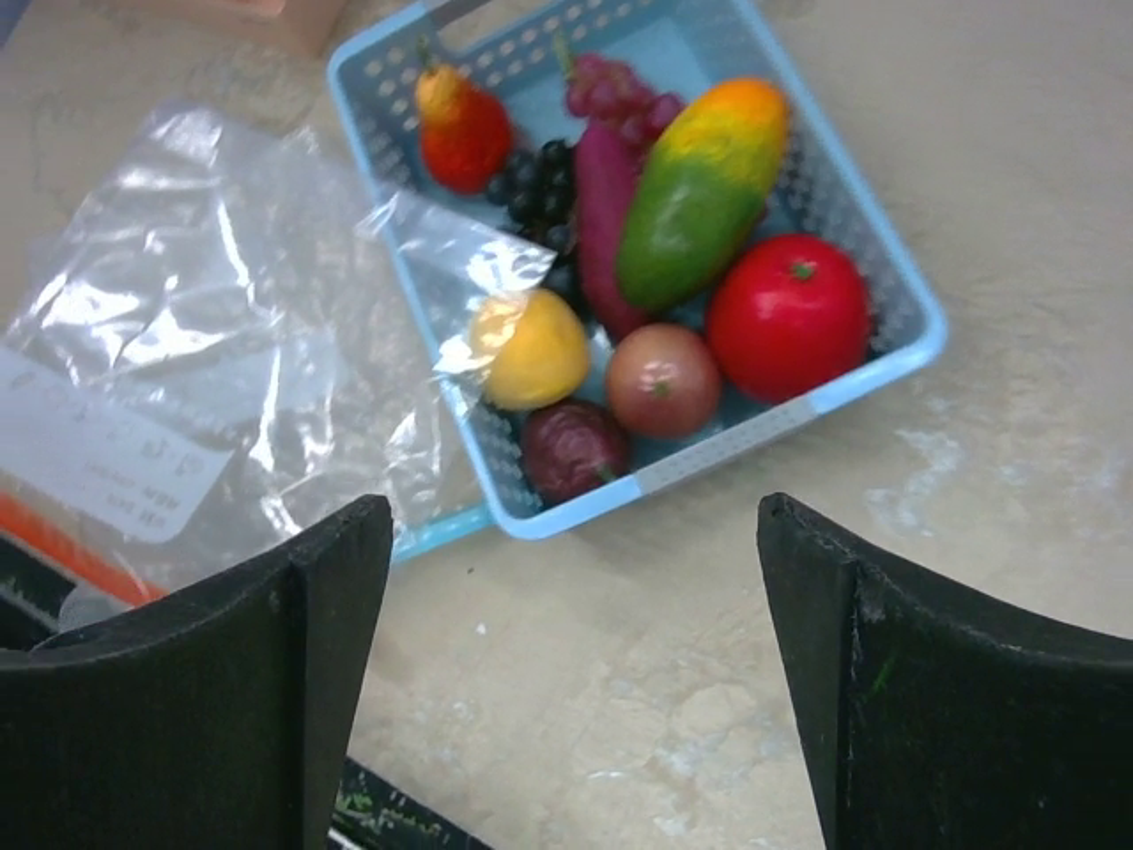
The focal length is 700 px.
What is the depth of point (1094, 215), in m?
0.360
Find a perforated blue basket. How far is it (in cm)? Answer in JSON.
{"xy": [685, 45], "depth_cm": 42.5}
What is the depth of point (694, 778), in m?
0.347
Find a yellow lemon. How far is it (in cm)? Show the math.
Position in the image: (528, 337)
Endpoints: (516, 294), (544, 405)
Size in pixels = sqrt((544 - 516)^2 + (405 - 294)^2) = 114 px
Actual size ≈ 5.4 cm
Distance from the camera = focal length * actual size / size in pixels = 700 * 5.4 / 114 = 33.2 cm
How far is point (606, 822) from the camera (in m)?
0.351
